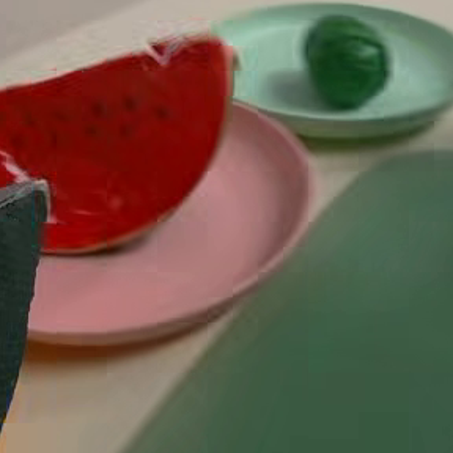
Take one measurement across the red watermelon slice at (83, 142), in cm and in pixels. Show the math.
Actual span ≈ 8.0 cm
Edge pixels: (66, 75), (109, 246)
Apparent span = √((109 − 66)² + (246 − 75)²) = 176 px
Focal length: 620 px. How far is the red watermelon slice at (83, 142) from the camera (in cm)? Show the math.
Distance = focal length × actual span / apparent span = 620 × 8.0 / 176 = 28.2 cm
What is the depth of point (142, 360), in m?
0.24
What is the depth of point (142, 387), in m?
0.23
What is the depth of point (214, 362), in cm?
23.6
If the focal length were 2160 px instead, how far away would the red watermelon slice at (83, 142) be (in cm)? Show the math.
Distance = focal length × actual span / apparent span = 2160 × 8.0 / 176 = 98.2 cm
